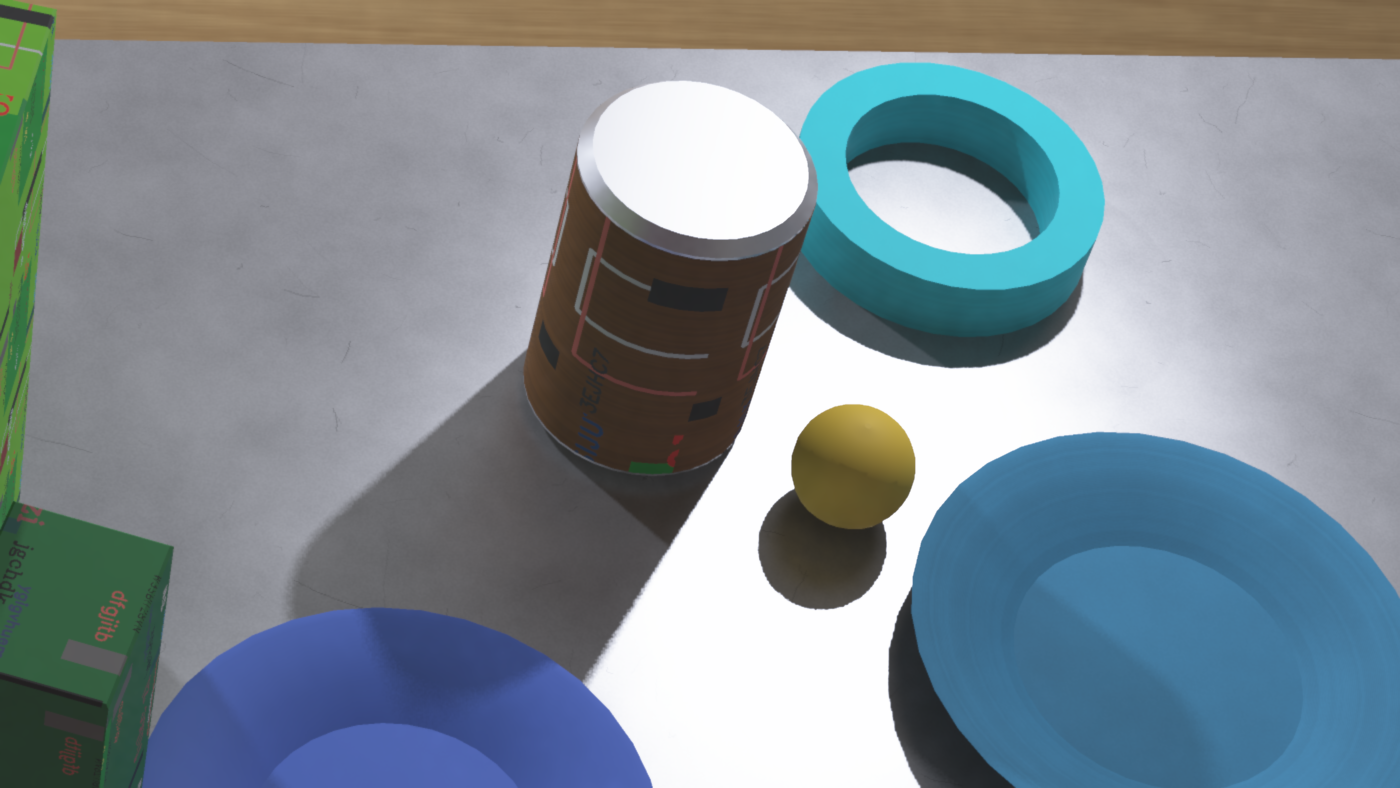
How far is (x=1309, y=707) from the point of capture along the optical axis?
3.420 feet

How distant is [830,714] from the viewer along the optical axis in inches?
39.75

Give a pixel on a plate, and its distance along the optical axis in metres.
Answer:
(1156,623), 1.054 metres

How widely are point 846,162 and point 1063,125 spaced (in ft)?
0.254

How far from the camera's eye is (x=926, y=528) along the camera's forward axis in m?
1.066

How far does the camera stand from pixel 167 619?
98.3cm

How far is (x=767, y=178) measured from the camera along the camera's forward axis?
0.997m

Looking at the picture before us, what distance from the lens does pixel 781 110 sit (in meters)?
1.180

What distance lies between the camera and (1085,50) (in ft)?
7.336

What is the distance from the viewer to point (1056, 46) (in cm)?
223.3

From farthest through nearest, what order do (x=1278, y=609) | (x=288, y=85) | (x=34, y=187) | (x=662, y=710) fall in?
(x=288, y=85)
(x=1278, y=609)
(x=662, y=710)
(x=34, y=187)

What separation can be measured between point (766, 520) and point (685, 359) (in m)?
0.072

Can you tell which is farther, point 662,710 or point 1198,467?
point 1198,467

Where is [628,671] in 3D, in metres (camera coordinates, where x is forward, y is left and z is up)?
(1.005, 0.022, -0.084)

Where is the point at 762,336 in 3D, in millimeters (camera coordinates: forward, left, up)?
(1024, -19, 18)

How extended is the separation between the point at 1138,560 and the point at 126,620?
1.367 feet

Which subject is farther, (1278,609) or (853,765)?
(1278,609)

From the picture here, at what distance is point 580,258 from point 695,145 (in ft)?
0.159

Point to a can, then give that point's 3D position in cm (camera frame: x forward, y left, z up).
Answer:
(667, 276), at (98.3, 1.0, 3.5)
